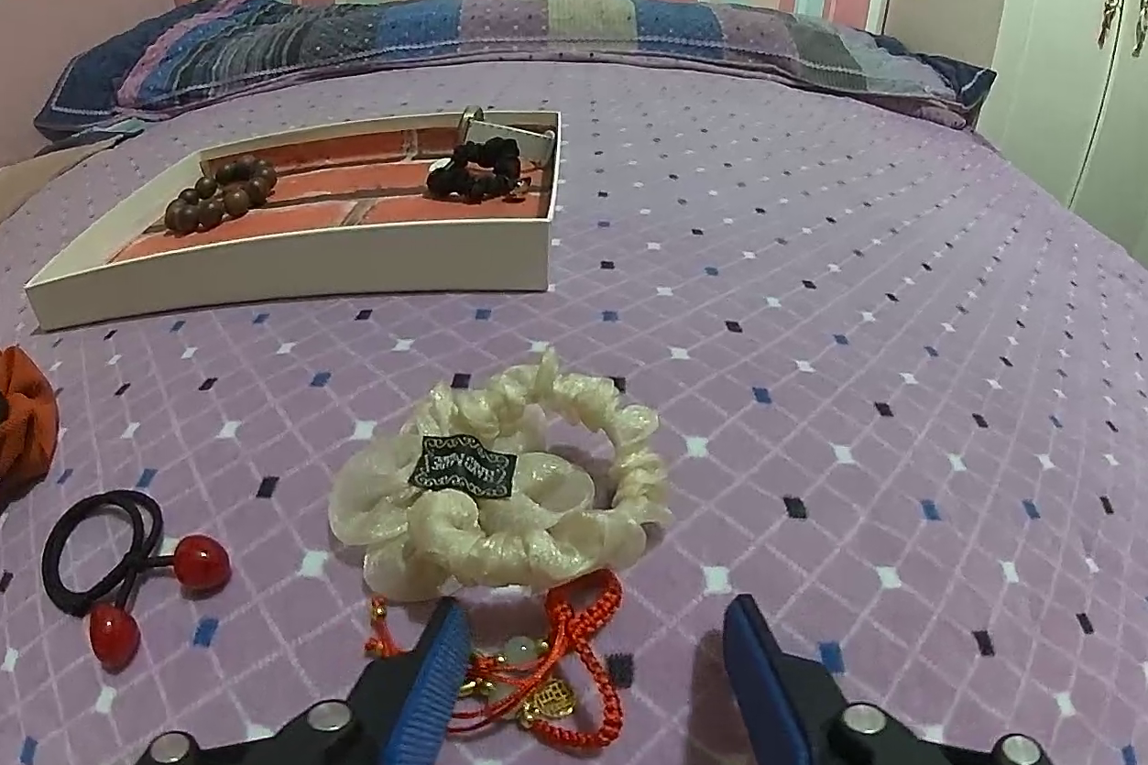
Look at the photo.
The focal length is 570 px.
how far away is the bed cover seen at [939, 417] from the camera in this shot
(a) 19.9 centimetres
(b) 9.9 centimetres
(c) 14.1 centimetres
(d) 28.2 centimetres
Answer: a
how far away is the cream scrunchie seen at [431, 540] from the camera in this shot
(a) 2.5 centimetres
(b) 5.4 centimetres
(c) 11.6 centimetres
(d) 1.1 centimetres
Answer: c
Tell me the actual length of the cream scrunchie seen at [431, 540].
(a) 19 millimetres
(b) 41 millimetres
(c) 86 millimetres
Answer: c
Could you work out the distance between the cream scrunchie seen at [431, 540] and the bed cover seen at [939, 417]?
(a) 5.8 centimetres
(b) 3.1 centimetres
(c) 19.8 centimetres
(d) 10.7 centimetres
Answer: c
